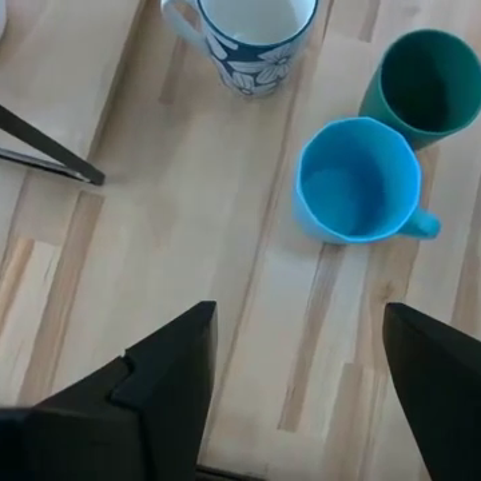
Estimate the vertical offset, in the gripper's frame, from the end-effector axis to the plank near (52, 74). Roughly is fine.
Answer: up 7 centimetres
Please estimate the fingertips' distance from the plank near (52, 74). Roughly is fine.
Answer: ~33 centimetres
